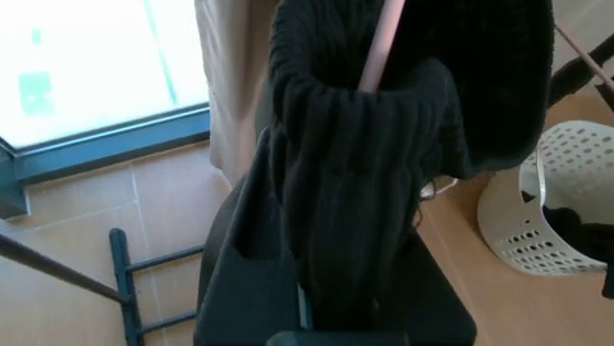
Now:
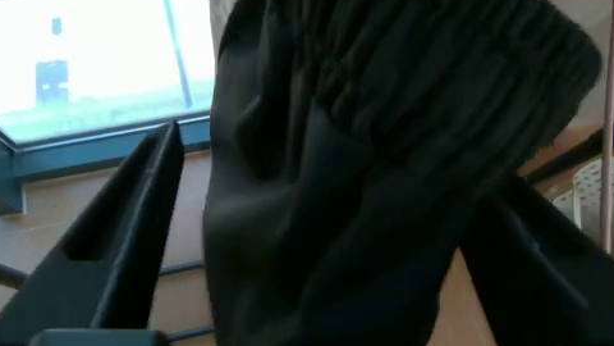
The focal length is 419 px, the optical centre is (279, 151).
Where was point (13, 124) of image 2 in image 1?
[10, 132]
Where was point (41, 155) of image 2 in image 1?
[40, 158]
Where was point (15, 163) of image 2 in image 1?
[16, 167]
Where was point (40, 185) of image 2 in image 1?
[41, 186]
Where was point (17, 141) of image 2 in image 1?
[16, 146]
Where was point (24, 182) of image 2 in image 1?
[26, 185]
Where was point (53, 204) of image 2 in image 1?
[55, 204]
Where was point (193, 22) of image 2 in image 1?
[177, 21]
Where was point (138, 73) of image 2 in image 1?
[128, 73]
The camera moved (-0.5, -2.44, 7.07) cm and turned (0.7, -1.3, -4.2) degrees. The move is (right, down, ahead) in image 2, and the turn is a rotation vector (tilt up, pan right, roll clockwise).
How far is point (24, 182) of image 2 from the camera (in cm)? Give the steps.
Same point in image 1: (26, 185)
Lens distortion: small
Corrected for the turn = (26, 185) rotated by (-0.7, 1.3, 4.2) degrees = (37, 172)
Disparity in x = 37 - 24 = 13 px
Pixels from centre = 37 - 279 = -242 px
Depth = (focal length * move right - pixels from centre * move ahead) / disparity = (419 * (-0.5) - (-242) * 7.07) / 13 = (-209.5 - (-1710.94)) / 13 = 1501.44 / 13 = 115.5 cm
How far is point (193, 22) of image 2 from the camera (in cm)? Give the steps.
Same point in image 1: (177, 21)
Lens distortion: small
Corrected for the turn = (177, 21) rotated by (-0.7, 1.3, 4.2) degrees = (197, 21)
Disparity in x = 197 - 193 = 4 px, too small to triangulate
Depth by eye ~ 93.3 cm
